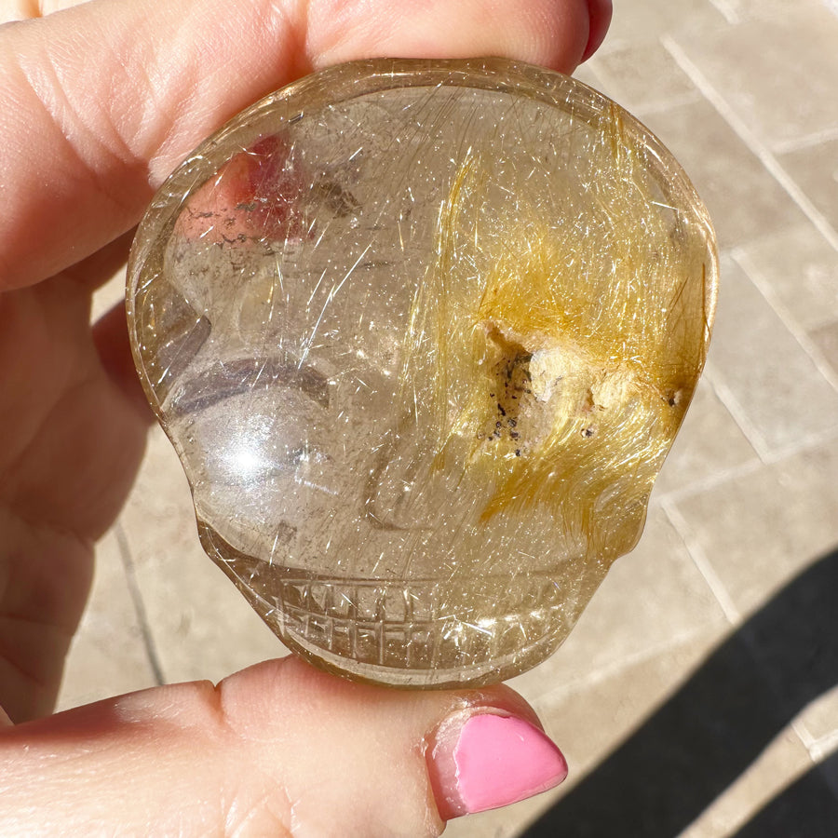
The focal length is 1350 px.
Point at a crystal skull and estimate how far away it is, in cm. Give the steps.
Location: (425, 357)
Edges: (383, 678), (462, 63)
Apparent size = sqrt((462 - 383)**2 + (678 - 63)**2) = 620 px
True size ~ 5.6 cm
Distance = focal length * true size / apparent size = 1350 * 5.6 / 620 = 12.2 cm
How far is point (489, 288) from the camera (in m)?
0.12
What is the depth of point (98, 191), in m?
0.14
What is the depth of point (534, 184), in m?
0.12
